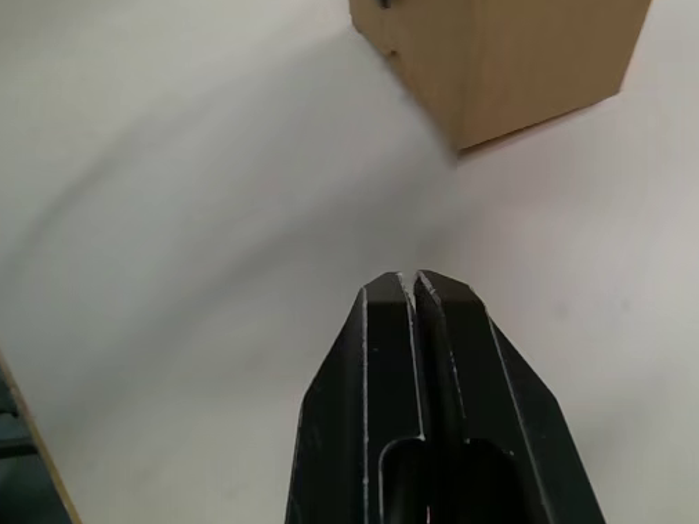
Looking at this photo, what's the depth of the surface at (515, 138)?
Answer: It's 7.7 inches away.
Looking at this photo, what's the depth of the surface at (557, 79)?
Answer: It's 7.1 inches away.
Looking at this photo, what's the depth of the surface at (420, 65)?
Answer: It's 7.5 inches away.
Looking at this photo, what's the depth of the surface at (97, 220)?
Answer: It's 7.9 inches away.
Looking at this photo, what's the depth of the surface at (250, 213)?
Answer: It's 7.7 inches away.
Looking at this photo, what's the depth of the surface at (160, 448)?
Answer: It's 6.3 inches away.
